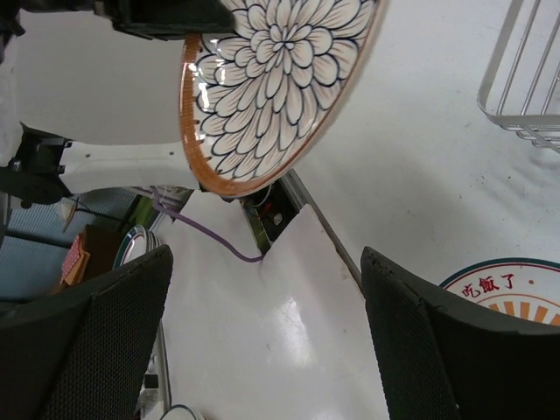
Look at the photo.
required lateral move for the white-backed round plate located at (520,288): right
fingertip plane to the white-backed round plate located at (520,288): 53 mm
